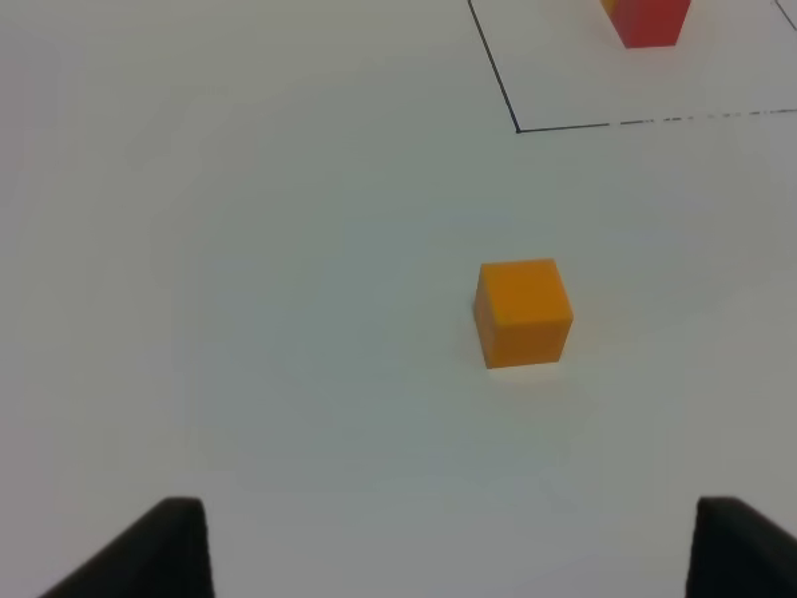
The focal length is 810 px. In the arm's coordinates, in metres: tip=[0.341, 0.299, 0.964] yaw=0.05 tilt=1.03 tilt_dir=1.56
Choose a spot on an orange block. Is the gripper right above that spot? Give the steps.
Orange block: pixel (524, 315)
Where the gripper would land: below the image
Offset right in the image ≈ 0.062 m
Offset up in the image ≈ 0.186 m
Image right, in the arm's axes = (cos(yaw), sin(yaw)) = (cos(0.05), sin(0.05)) = (0.999, 0.050)
Image up, in the arm's axes = (-sin(yaw), cos(yaw)) = (-0.050, 0.999)
Move = offset right · image right + offset up · image up = 0.062 · (0.999, 0.050) + 0.186 · (-0.050, 0.999) = (0.053, 0.189) m
Target = tip + move = (0.341, 0.299) + (0.053, 0.189) = (0.394, 0.488) m
Distance to move = √(0.053² + 0.189²) = 0.196 m
Lined up (within 0.02 m)? 0.196 ≥ 0.02, so no
